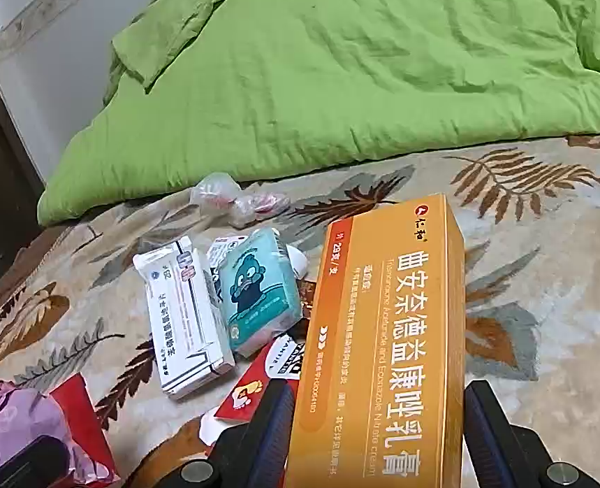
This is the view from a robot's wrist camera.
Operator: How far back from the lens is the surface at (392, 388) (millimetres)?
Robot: Around 103 millimetres.
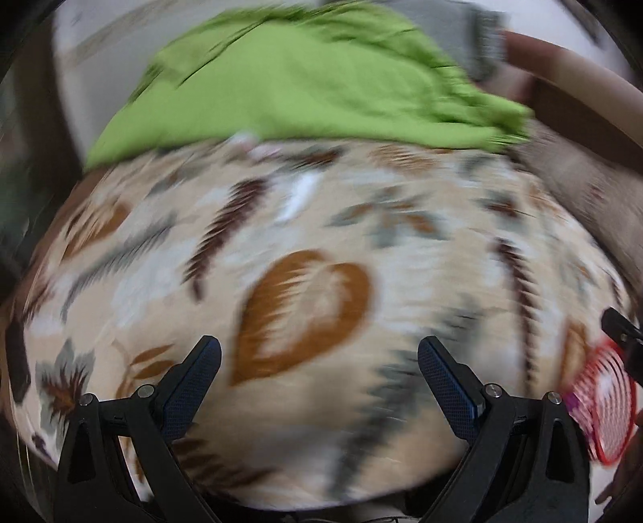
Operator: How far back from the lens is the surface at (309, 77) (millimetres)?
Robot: Around 465 millimetres.
